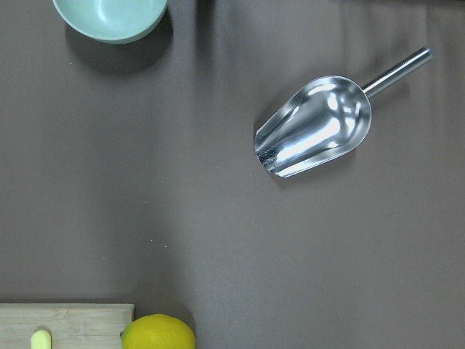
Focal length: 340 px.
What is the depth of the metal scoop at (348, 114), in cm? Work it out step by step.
True span ≈ 8.9 cm
Endpoints: (329, 76), (362, 141)
Span in the image = √((362 - 329)² + (141 - 76)²) = 73 px
Depth = focal length × true span / span in the image = 340 × 8.9 / 73 = 41.5 cm
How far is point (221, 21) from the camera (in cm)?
44.0
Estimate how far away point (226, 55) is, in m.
0.440
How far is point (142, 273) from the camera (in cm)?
43.0
